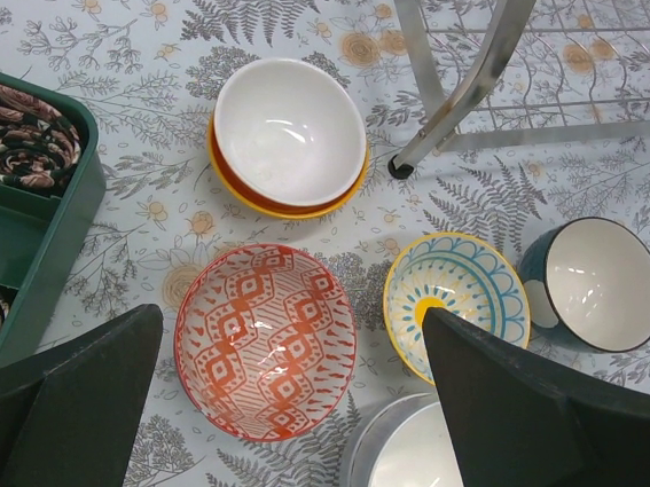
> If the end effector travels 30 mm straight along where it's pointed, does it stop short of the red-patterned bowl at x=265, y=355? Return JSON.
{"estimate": true}
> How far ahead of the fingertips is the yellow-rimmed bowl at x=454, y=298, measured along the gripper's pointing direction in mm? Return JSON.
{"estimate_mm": 142}
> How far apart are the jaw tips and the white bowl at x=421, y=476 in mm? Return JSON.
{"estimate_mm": 228}
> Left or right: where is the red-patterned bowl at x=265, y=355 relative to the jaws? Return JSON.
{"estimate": "left"}
